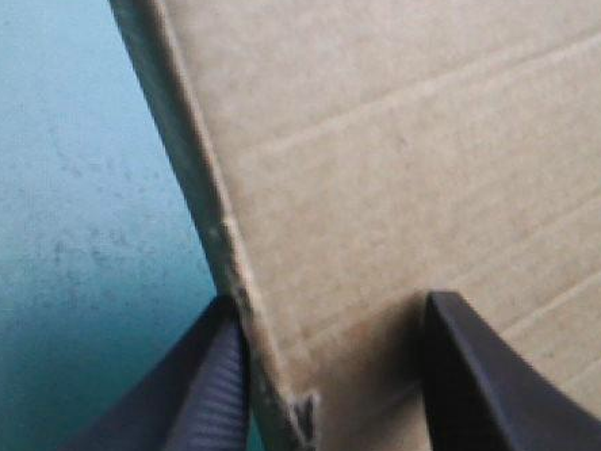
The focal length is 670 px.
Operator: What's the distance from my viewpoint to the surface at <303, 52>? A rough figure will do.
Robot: 10 centimeters.
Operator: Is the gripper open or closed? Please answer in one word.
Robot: Open
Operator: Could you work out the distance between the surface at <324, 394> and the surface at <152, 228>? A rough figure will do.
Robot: 30 centimeters.
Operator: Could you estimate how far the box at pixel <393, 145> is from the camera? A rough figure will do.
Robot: 11 centimeters.
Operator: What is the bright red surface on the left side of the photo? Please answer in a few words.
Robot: The surface is blue, not red.
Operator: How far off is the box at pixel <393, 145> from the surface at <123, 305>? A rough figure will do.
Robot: 30 centimeters.
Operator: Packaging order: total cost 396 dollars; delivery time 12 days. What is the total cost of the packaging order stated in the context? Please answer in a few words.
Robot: 396 dollars
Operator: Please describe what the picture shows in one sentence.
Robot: The picture shows a close view of a tan, cardboard-like object with creases across it, beside a blue surface, with two dark gripper fingers at the bottom.
